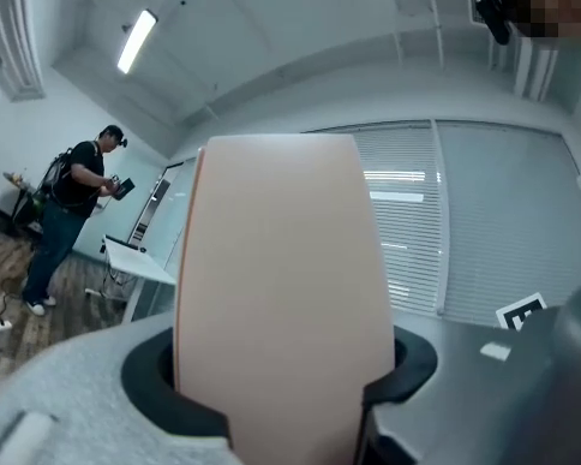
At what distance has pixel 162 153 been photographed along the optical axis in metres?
3.230

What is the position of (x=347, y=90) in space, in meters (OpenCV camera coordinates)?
(0.611, -1.456, 1.522)

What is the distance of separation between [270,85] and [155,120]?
2.731 m

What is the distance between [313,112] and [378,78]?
790 millimetres

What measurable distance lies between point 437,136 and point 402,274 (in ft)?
3.110

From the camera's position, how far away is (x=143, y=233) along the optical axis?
3100 mm

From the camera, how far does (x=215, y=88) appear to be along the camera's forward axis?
2329 mm

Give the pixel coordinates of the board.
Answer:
(276, 297)

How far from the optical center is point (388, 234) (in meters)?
0.898

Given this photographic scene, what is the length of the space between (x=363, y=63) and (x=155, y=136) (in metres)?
4.083

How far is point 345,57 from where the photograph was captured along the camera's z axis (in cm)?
158.2

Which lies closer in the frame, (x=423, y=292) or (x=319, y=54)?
(x=423, y=292)

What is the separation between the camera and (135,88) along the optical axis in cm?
228.1

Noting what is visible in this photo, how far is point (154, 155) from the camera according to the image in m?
3.072

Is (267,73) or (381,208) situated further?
(267,73)

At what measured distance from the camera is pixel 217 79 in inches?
85.13

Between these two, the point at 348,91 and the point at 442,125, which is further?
the point at 348,91

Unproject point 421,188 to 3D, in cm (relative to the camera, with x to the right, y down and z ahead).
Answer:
(75.5, -24.1, 89.5)
